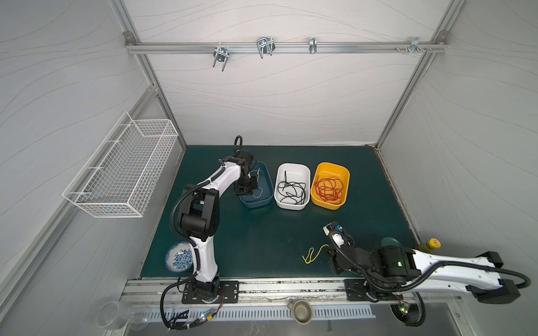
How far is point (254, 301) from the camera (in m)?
0.737
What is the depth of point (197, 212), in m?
0.539
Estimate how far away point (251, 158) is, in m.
0.830
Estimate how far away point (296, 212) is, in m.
0.973
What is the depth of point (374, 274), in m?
0.513
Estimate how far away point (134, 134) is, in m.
0.779
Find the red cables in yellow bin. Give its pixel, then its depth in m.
(330, 188), 1.044 m
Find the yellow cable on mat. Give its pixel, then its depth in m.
(314, 248), 0.699 m
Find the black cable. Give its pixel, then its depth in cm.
(295, 192), 102.9 cm
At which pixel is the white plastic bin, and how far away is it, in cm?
(293, 181), 106.4 cm
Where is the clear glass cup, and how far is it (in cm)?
(137, 317), 68.0 cm
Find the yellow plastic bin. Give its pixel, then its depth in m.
(329, 188), 1.045 m
